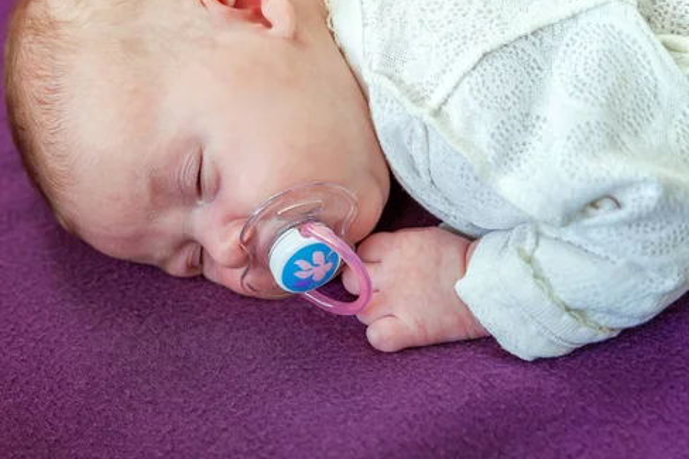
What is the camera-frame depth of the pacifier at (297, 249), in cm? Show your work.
Edges: (240, 283), (372, 283)
Real size across the line of sight ≈ 3.9 cm
Size in pixels = 372 − 240 = 132 px
Focal length ≈ 1660 px
Distance from the camera = focal length × real size ÷ size in pixels = 1660 × 3.9 ÷ 132 = 49.0 cm
